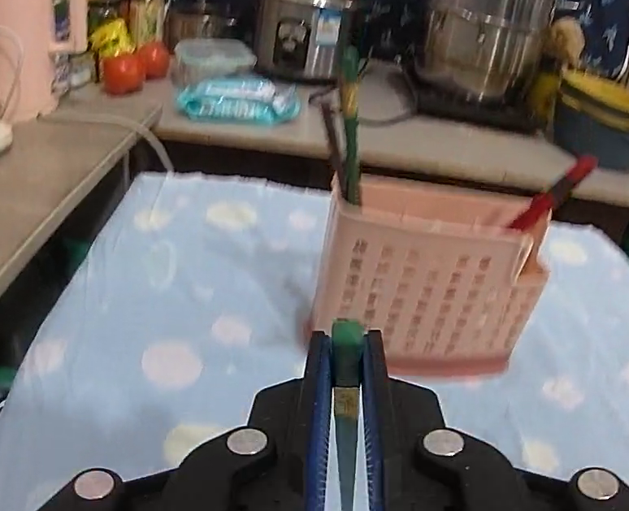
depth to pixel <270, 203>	24 in
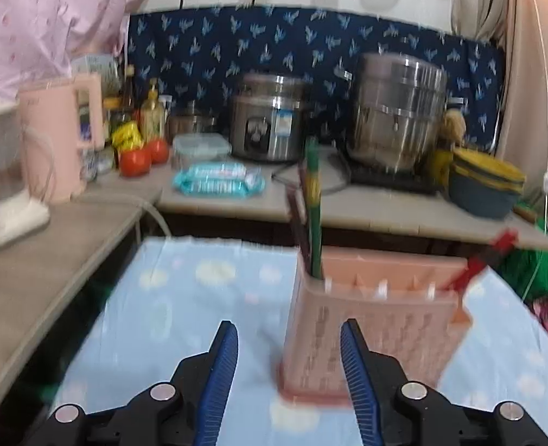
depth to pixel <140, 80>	45 in
